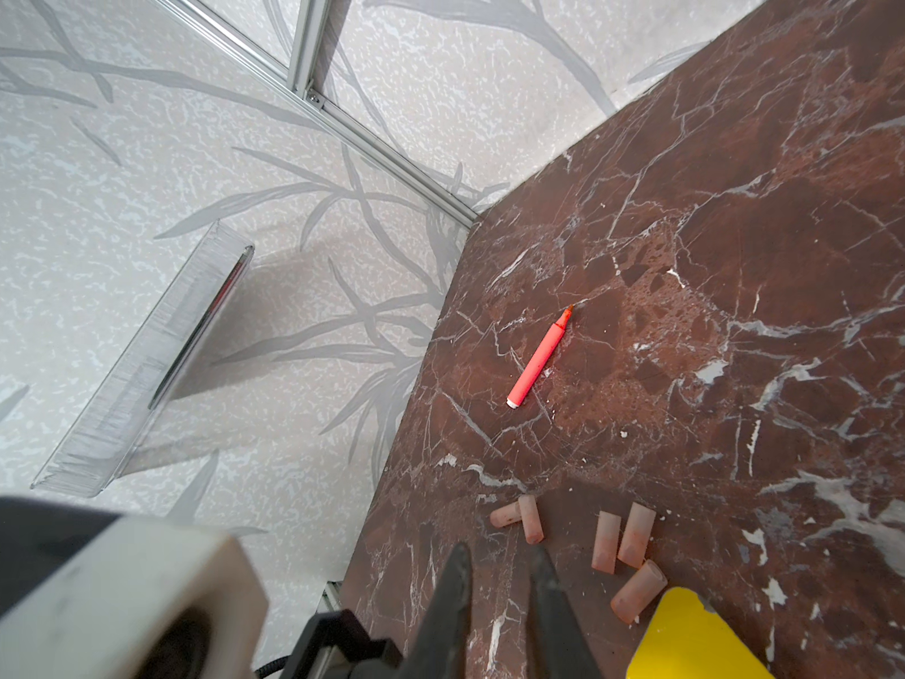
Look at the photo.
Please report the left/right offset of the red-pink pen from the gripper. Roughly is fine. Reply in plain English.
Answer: The left/right gap between the gripper fingers and the red-pink pen measures 2 inches to the right.
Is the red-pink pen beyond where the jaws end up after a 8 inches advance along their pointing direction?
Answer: Yes
